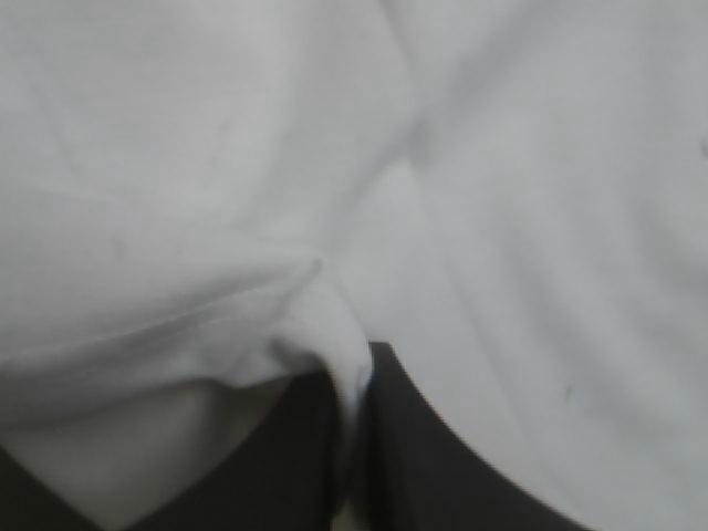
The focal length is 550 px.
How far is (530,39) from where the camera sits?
130mm

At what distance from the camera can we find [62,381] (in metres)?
0.107

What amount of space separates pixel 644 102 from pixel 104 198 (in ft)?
0.429

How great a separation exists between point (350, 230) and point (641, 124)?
0.082 metres

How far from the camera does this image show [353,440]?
0.330 feet

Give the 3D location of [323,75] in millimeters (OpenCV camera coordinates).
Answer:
(-6, -35, 117)

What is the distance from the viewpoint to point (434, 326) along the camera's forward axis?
0.445 feet

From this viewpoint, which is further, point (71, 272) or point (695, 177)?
point (695, 177)

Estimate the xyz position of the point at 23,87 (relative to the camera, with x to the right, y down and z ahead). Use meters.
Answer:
(-0.061, -0.028, 0.103)

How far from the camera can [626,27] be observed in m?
0.136

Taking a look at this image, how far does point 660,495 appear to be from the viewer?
0.171 metres

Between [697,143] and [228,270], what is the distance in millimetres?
127

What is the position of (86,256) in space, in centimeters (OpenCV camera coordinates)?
(-5.0, 0.3, 10.5)

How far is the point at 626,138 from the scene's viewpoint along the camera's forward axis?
0.143 m

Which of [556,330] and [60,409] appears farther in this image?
[556,330]

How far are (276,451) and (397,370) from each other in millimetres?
33

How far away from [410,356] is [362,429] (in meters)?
0.037

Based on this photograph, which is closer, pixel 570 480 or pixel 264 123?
pixel 264 123

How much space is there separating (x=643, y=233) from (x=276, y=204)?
10.1cm

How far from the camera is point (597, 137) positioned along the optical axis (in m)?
0.141

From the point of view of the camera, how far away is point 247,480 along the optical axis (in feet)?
0.225
